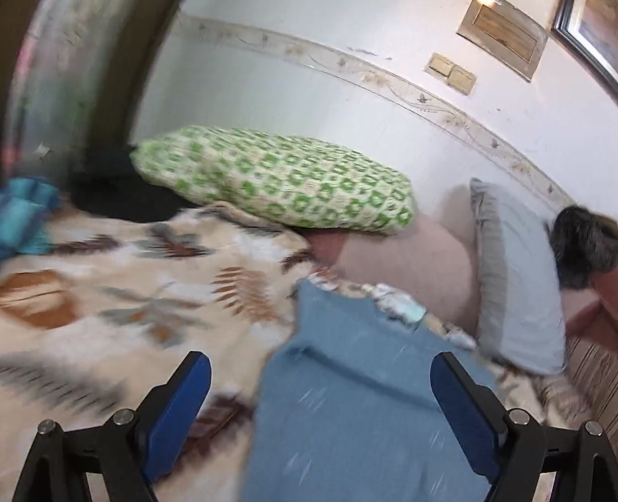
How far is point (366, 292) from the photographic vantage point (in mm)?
720

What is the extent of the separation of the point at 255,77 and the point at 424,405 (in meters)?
1.09

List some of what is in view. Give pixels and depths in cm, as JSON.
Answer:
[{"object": "blue garment", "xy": [368, 435], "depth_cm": 33.6}, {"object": "leaf-print blanket", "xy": [90, 322], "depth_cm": 29.7}]

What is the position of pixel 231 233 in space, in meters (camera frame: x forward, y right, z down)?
(0.650, -0.171, -0.040)

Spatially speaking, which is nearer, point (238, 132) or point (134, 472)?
point (134, 472)

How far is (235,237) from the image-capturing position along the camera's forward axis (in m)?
0.64

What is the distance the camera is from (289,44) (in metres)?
0.87

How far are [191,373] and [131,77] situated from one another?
3.839 feet

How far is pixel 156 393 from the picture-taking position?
0.252 feet

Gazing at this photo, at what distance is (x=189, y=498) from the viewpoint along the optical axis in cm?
18.6

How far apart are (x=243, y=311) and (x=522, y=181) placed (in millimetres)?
1036

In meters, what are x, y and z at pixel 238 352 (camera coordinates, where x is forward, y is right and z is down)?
(0.385, -0.098, 0.138)

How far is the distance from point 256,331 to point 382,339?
0.821 ft

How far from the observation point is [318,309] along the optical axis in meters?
0.55

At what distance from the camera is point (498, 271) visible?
26.88 inches

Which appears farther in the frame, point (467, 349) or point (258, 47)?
point (258, 47)

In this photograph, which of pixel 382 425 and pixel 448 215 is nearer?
pixel 382 425

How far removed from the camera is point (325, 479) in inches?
10.09
